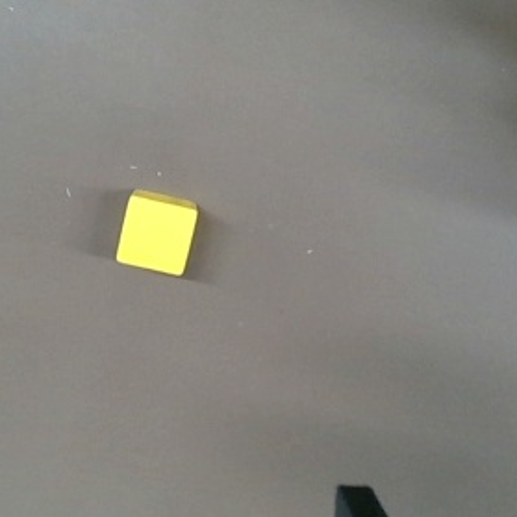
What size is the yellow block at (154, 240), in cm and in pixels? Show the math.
Physical span: about 5.3 cm
Opposite edges: (149, 267), (165, 195)
Span in pixels = sqrt((165 - 149)^2 + (267 - 195)^2) = 74 px
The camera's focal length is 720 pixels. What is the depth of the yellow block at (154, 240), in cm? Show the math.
Distance = focal length * physical span / span in pixels = 720 * 5.3 / 74 = 51.6 cm
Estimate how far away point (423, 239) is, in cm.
55.7
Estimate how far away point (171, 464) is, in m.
0.597
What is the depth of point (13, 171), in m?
0.559
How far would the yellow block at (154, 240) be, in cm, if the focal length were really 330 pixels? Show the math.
Distance = focal length * physical span / span in pixels = 330 * 5.3 / 74 = 23.6 cm
